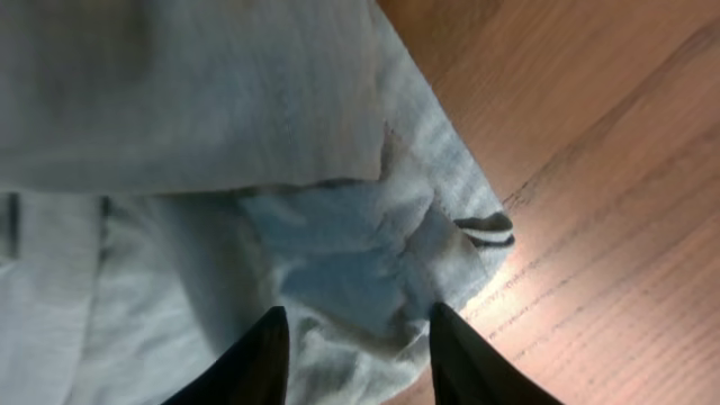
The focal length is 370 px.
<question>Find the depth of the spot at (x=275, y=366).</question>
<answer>approximately 8.0 cm</answer>
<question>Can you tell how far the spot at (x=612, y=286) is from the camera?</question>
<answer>approximately 12.3 cm</answer>
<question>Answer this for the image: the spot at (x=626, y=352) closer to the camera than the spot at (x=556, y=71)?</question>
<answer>no</answer>
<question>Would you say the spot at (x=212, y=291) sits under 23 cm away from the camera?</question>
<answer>yes</answer>
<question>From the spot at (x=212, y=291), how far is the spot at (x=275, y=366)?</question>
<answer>approximately 4.2 cm</answer>
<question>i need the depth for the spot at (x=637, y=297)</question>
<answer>approximately 12.5 cm</answer>
